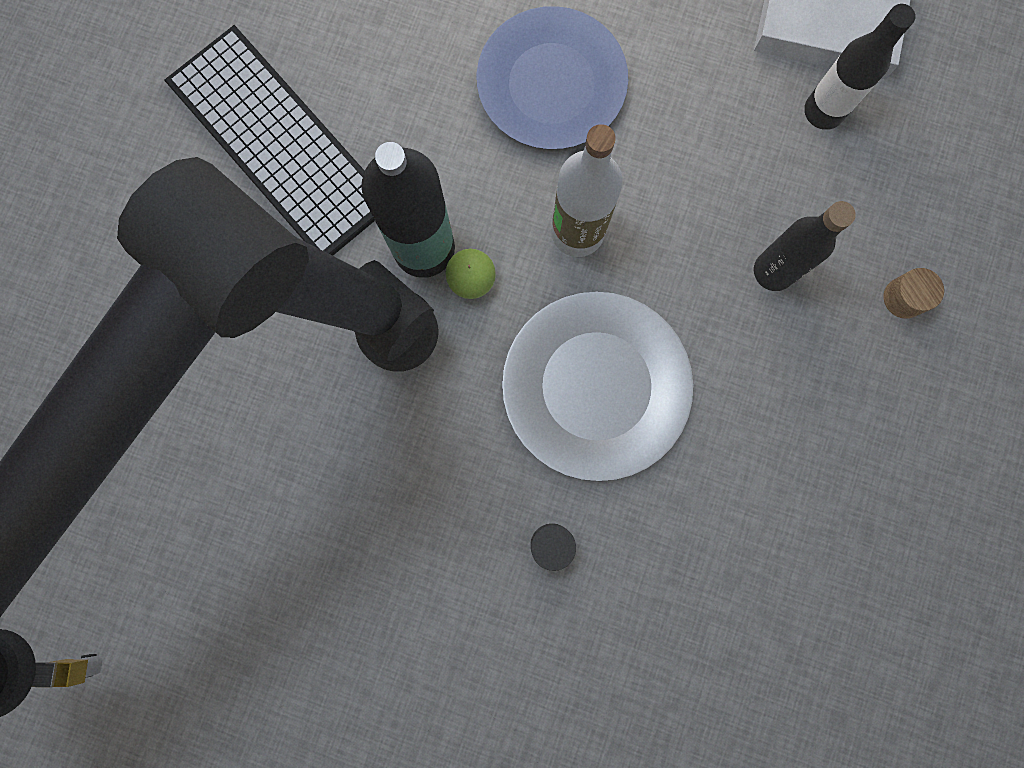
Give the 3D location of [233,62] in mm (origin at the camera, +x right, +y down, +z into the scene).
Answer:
(-400, -462, 1143)

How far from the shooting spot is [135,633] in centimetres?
105.5

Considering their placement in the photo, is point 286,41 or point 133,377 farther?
point 286,41

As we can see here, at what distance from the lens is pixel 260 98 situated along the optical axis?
113.6 centimetres

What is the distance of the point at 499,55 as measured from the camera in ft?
3.77

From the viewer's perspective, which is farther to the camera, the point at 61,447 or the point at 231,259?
the point at 61,447

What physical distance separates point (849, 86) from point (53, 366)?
1.13m

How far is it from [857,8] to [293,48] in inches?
31.91

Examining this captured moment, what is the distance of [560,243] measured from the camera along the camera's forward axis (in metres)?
1.09

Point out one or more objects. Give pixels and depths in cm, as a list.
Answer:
- bottle (409,209): 87.5 cm
- cylinder (913,293): 106.3 cm

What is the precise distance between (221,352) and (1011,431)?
42.98 inches

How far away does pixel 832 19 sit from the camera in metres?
1.12

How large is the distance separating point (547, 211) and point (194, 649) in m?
0.76

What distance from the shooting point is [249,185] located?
1.14 meters

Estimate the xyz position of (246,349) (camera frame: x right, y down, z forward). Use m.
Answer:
(-0.369, -0.048, 1.105)

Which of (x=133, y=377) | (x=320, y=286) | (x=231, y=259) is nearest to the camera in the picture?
(x=231, y=259)

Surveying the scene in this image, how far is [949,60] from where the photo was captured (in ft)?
3.80

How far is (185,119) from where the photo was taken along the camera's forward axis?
115.0 centimetres
